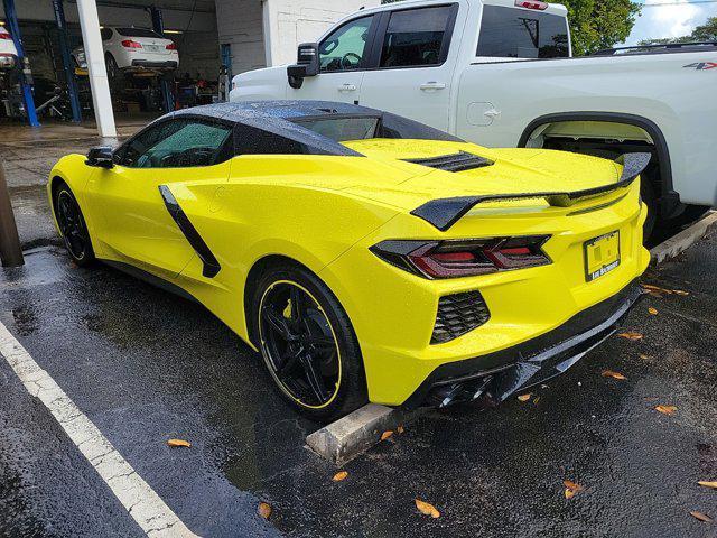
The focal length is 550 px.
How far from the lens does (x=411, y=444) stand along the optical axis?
8.59 feet

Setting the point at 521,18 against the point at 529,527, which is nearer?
the point at 529,527

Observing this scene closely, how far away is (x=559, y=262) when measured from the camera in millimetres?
2283

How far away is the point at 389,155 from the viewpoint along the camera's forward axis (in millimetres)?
2861

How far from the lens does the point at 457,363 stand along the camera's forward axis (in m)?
2.12

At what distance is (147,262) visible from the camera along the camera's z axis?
3.72m

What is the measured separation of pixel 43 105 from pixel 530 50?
19.9m

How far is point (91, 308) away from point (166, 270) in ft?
3.15

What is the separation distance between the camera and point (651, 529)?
2.11 metres

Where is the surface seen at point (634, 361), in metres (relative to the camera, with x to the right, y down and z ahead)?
(1.70, 0.57, 3.42)

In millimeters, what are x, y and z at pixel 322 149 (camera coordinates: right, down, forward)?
(-181, -592, 2746)

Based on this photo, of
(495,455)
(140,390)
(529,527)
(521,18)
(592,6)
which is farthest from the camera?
(592,6)

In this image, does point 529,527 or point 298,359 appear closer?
point 529,527

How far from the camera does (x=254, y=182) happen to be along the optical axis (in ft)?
9.12

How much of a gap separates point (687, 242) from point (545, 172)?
3452 mm

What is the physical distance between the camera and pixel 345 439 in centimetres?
246

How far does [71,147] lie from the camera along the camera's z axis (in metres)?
12.8

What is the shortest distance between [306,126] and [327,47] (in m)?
3.47

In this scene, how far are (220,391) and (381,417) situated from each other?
3.21 feet

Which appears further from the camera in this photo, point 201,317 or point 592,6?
point 592,6

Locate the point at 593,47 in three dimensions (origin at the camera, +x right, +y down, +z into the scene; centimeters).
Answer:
(894, -842, 2108)

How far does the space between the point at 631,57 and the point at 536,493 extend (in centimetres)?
305

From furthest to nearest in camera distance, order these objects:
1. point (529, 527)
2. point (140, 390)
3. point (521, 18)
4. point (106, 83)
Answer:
1. point (106, 83)
2. point (521, 18)
3. point (140, 390)
4. point (529, 527)
